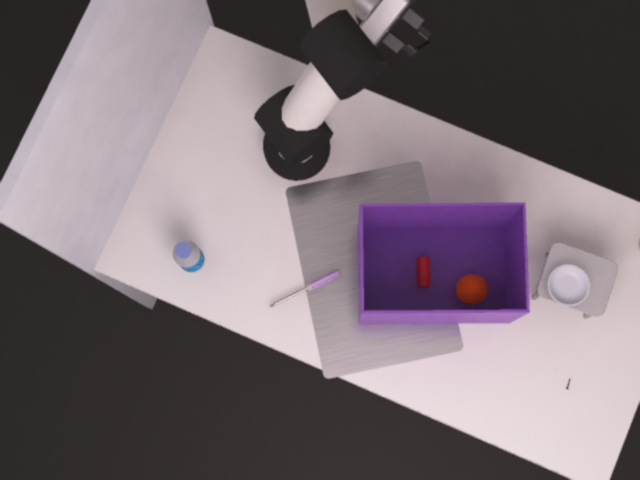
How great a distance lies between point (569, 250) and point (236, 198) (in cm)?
66.8

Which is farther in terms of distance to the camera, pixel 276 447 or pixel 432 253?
pixel 276 447

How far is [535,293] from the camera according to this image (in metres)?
2.05

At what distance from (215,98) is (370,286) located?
505 mm

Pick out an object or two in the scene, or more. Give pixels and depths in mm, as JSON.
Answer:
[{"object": "cylinder", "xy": [423, 272], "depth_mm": 2070}, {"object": "screwdriver", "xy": [313, 285], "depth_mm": 2084}]

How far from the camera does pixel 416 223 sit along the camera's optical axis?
207.1cm

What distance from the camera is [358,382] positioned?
6.780ft

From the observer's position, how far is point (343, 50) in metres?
1.74

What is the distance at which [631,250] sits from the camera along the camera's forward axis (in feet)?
6.89

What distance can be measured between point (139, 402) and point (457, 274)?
106.4cm

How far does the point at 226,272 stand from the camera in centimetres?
210.7

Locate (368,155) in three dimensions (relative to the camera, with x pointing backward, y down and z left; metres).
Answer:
(-2.143, -0.173, -0.099)

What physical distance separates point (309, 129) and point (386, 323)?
0.42 m

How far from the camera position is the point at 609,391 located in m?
2.06

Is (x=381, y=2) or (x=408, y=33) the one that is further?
(x=408, y=33)

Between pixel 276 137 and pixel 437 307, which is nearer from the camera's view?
pixel 276 137

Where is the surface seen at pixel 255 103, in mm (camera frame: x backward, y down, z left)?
(-2165, -282, 133)

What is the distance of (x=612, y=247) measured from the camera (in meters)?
2.10
